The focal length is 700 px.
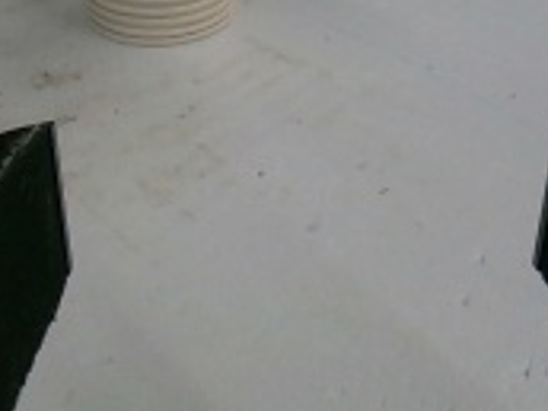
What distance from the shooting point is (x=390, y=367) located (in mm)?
196

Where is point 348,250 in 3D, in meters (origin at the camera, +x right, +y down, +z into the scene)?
(0.024, 0.015, 0.228)

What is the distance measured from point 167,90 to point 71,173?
6.2 centimetres

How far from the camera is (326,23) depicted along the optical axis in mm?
335

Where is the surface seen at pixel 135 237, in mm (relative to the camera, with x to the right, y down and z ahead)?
(-46, 11, 227)

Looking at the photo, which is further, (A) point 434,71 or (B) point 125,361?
(A) point 434,71

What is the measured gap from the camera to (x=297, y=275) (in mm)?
219

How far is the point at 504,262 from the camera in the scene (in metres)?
0.23

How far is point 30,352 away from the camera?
96 mm

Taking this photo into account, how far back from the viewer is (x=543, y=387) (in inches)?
7.62

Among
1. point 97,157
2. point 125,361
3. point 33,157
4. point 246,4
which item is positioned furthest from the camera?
point 246,4

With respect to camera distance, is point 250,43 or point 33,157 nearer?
point 33,157

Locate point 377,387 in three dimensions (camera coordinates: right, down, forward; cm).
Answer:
(2.8, 5.0, 19.1)

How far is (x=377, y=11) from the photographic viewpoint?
347 mm

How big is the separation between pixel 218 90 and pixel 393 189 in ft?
0.29

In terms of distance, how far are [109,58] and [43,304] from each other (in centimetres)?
22.3

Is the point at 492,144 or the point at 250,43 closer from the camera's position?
the point at 492,144

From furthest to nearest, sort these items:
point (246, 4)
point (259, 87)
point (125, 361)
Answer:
point (246, 4) > point (259, 87) > point (125, 361)

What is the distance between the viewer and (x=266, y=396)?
18.7cm

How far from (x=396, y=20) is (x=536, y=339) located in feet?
0.62

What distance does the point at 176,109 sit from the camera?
28.0 centimetres

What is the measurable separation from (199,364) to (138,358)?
0.056 ft

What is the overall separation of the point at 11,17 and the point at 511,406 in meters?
0.28
